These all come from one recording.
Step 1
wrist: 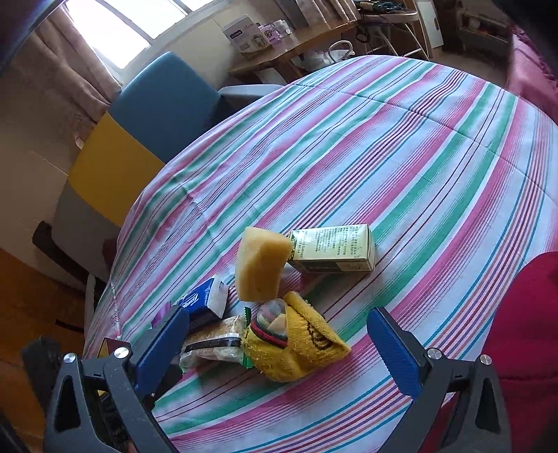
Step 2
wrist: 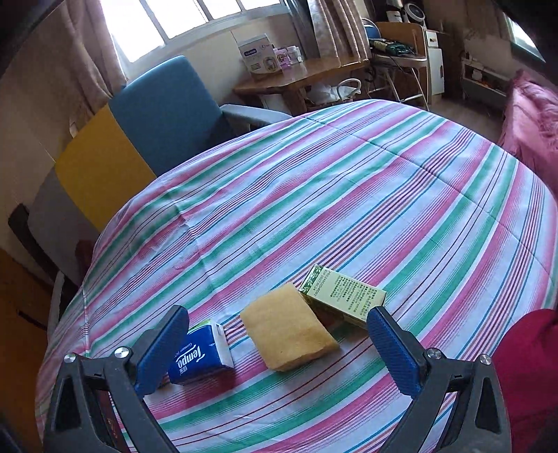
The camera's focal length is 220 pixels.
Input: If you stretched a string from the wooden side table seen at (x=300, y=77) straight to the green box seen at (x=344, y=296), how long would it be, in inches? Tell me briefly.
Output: Straight line: 32.7 inches.
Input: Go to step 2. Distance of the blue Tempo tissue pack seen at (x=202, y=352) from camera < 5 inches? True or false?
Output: False.
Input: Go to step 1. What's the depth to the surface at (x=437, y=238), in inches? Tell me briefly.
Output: 5.7 inches from the camera.
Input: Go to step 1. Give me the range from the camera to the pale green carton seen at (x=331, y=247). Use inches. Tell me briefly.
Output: Close to 6.4 inches.
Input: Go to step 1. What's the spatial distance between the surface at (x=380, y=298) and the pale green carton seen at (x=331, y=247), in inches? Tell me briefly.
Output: The distance is about 2.3 inches.
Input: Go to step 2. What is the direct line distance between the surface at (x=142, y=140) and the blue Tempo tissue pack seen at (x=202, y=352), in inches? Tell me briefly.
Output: 32.9 inches or so.
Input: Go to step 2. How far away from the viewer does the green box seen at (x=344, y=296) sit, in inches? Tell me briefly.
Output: 6.4 inches from the camera.
